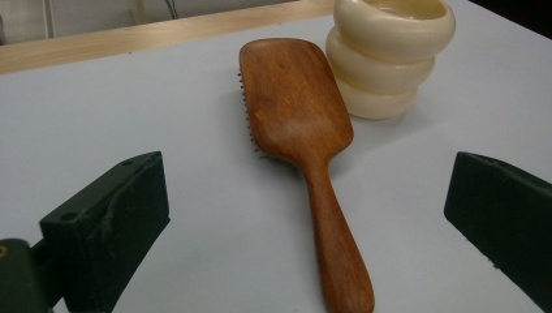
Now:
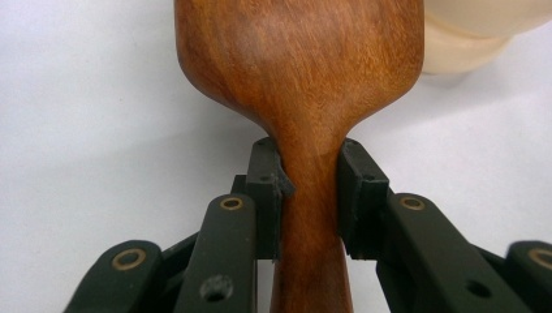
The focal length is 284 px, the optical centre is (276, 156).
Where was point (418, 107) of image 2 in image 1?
[378, 138]
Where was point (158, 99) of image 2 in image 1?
[227, 154]
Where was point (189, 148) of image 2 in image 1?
[250, 176]
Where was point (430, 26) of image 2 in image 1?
[368, 92]
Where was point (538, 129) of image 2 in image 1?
[457, 139]
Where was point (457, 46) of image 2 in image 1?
[386, 99]
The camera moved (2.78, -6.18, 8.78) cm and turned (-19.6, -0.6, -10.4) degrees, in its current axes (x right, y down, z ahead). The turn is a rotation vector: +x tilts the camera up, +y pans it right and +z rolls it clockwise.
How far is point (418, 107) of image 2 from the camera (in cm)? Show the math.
Match in image 1: (378, 138)
Lens distortion: small
Corrected for the turn = (378, 138) rotated by (19.6, 0.6, 10.4) degrees = (400, 56)
Disparity in y = 56 − 107 = -51 px
Pixels from centre = 56 − 156 = -100 px
Depth = (focal length × move down − pixels from centre × move ahead) ÷ disparity = (284 × (-6.18) − (-100) × 8.78) ÷ (-51) = (-1755.12 − (-878)) ÷ (-51) = -877.12 ÷ (-51) = 17.2 cm
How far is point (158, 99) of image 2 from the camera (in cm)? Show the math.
Match in image 1: (227, 154)
Lens distortion: small
Corrected for the turn = (227, 154) rotated by (19.6, 0.6, 10.4) degrees = (237, 44)
Disparity in x = 237 − 158 = 79 px
Pixels from centre = 237 − 276 = -39 px
Depth = (focal length × move right − pixels from centre × move ahead) ÷ disparity = (284 × 2.78 − (-39) × 8.78) ÷ 79 = (789.52 − (-342.42)) ÷ 79 = 1131.94 ÷ 79 = 14.3 cm
